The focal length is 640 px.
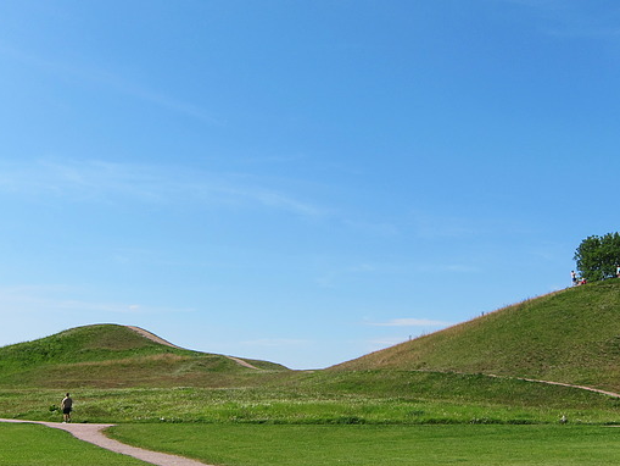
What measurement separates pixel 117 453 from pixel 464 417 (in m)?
25.3

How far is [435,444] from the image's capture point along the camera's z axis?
31651mm

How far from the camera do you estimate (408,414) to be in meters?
46.5

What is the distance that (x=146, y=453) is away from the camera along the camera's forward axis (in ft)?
98.0

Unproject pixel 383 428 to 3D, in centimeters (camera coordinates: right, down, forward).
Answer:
(479, 1285, 4107)

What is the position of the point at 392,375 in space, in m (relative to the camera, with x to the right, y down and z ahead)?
(9.71, 16.70, 73.73)

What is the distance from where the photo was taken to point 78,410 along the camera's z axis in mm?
55891

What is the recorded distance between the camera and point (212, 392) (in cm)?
7199

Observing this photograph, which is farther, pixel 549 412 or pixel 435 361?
pixel 435 361

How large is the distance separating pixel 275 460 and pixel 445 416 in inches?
867

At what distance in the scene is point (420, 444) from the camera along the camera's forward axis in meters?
31.9

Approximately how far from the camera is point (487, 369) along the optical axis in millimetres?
70567

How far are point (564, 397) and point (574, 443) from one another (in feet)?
92.5

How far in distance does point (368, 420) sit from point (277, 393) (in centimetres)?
2732

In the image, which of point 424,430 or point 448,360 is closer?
point 424,430

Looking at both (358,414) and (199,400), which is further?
(199,400)

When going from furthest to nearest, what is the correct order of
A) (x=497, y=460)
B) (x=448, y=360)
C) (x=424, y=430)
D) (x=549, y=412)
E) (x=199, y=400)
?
(x=448, y=360), (x=199, y=400), (x=549, y=412), (x=424, y=430), (x=497, y=460)

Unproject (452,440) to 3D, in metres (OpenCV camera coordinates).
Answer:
(7.58, 11.07, 33.25)

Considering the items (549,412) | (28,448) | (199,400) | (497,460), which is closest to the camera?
(497,460)

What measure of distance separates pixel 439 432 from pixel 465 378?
1200 inches

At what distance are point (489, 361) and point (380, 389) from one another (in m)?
13.8

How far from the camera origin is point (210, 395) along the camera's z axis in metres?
67.9

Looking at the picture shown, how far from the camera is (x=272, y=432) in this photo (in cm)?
3941
